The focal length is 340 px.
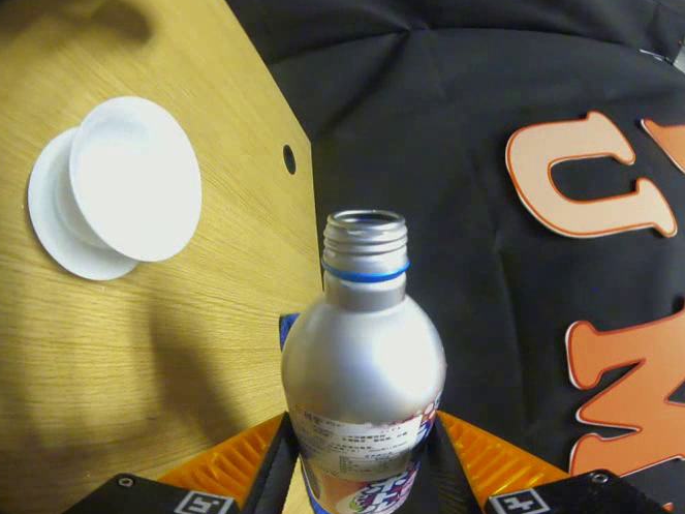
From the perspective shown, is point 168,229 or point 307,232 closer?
point 168,229

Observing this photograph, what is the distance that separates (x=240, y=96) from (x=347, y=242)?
401 millimetres

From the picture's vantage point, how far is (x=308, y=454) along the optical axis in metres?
0.112

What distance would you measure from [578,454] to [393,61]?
83.1 centimetres

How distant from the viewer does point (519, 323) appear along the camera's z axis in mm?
398

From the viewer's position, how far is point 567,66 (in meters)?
0.465

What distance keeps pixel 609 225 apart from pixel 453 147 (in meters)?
0.295

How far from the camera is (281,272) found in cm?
36.3

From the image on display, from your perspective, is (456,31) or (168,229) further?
(456,31)

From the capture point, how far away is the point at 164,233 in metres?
0.122

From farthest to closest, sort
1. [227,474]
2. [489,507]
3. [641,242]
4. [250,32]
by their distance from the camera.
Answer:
[250,32] → [641,242] → [227,474] → [489,507]

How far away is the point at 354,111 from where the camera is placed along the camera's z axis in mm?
569

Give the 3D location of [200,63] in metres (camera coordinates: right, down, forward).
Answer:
(-0.164, -0.251, 0.290)

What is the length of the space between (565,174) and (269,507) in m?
0.581

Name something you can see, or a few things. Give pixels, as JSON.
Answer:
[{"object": "teacup", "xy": [133, 180]}, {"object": "uncapped silver water bottle", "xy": [364, 366]}]

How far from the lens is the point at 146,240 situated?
0.111 metres

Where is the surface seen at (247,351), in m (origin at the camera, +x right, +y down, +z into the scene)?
(-0.080, 0.087, 0.256)

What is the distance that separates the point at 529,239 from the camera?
42.4 centimetres
